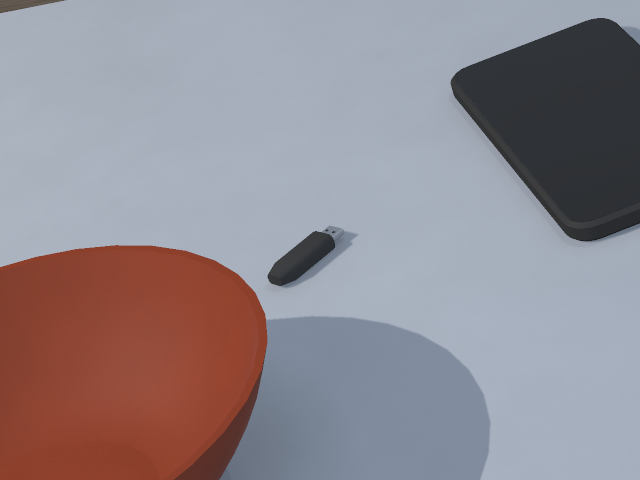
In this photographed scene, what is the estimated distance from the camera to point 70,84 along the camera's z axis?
1.022m

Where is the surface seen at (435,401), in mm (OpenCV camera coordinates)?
(38, 53, 726)

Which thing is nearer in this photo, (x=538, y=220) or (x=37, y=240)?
(x=538, y=220)

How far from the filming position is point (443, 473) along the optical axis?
692 millimetres

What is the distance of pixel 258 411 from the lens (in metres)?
0.750

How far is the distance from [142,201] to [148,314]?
0.482ft

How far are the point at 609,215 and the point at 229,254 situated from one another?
6.03 inches

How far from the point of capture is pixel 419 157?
86.9 cm

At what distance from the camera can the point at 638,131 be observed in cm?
82.1

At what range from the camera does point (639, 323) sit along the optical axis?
2.399 ft

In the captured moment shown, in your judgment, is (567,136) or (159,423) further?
(567,136)

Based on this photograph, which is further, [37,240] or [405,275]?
[37,240]

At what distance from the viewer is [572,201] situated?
792 mm

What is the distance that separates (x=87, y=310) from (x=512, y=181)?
171 millimetres

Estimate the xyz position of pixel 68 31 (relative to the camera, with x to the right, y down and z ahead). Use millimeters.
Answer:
(-122, -101, 1076)

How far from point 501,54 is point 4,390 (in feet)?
0.855

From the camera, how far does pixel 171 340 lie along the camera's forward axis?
0.756 m
